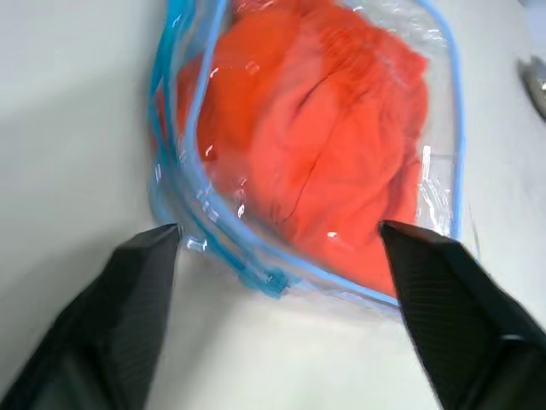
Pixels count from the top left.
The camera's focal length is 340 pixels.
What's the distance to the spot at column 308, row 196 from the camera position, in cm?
13.9
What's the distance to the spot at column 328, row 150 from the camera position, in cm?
15.2
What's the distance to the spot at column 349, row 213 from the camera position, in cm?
15.2
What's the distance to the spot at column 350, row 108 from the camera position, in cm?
17.0
